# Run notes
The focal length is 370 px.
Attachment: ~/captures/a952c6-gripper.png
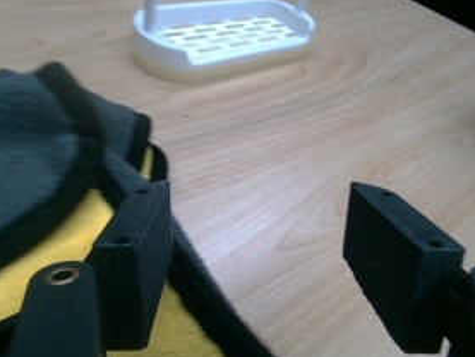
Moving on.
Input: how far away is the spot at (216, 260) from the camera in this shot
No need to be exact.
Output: ~17 cm.
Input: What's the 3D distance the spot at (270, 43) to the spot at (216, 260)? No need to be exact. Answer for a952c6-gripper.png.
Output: ~20 cm.
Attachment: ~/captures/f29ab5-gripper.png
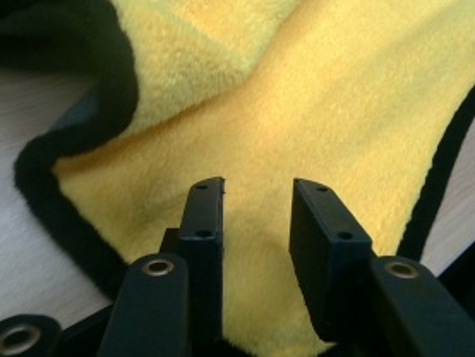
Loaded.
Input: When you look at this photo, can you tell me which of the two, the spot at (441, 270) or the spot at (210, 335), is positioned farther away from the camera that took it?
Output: The spot at (441, 270).
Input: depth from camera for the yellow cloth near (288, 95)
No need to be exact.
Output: ~14 cm.
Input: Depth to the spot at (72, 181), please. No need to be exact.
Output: ~9 cm.
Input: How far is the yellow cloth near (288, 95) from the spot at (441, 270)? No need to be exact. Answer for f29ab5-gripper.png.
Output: ~8 cm.
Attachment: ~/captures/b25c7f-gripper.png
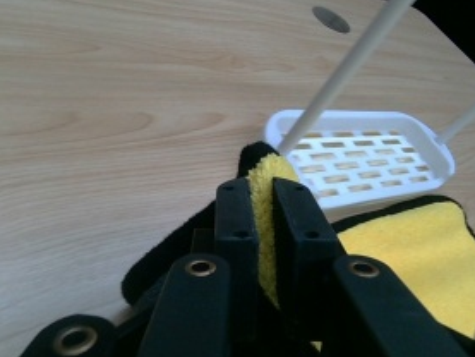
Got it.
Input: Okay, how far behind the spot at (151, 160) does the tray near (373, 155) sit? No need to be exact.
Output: ~7 cm.
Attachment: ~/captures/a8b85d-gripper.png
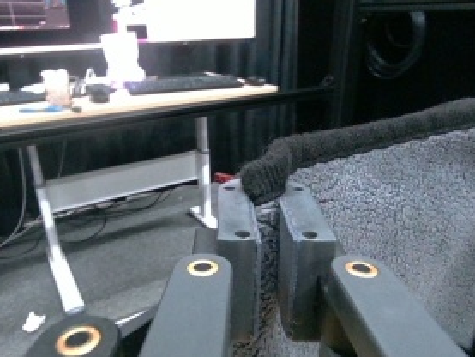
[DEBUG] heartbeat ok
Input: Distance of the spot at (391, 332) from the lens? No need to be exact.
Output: ~5 cm.
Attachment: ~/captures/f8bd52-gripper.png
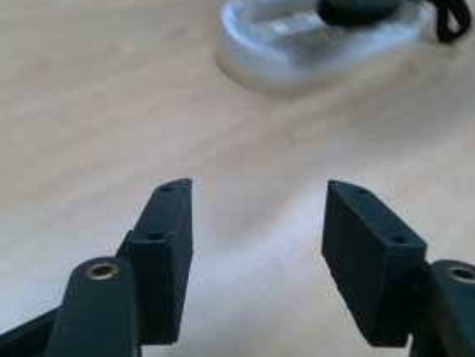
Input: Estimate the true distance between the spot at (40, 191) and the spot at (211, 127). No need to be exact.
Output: ~9 cm.
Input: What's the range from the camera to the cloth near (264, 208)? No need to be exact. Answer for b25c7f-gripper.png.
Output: ~10 cm.
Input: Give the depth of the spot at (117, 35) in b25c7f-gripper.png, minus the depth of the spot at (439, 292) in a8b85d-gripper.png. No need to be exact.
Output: 10 cm.
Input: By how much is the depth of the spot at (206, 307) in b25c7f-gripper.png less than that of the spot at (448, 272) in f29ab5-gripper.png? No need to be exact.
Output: 8 cm.
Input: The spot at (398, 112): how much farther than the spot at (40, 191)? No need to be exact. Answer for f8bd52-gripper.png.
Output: ~8 cm.
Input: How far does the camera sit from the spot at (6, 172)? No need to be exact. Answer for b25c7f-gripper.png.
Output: ~16 cm.
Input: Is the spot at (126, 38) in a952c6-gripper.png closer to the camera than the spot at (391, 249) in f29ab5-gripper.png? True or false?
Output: False.
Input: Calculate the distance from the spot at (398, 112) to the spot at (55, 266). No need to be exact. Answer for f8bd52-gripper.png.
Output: ~21 cm.
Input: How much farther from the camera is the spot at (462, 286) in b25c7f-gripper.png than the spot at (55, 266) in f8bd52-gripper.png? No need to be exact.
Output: 8 cm.
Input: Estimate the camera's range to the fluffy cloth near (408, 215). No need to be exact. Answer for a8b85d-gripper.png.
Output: ~13 cm.
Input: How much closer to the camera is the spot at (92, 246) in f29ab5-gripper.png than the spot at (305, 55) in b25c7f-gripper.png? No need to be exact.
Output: 26 cm.
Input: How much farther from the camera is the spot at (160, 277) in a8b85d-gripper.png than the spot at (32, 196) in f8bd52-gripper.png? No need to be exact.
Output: 140 cm.
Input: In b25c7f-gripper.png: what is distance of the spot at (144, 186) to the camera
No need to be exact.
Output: ~19 cm.
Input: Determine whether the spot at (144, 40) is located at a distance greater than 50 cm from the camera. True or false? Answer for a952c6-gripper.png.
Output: False.
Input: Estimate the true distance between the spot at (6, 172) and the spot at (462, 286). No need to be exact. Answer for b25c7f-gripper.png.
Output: ~25 cm.
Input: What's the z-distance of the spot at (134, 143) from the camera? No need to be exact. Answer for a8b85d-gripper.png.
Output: ~205 cm.
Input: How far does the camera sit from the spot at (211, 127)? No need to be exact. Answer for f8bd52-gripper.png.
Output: ~20 cm.
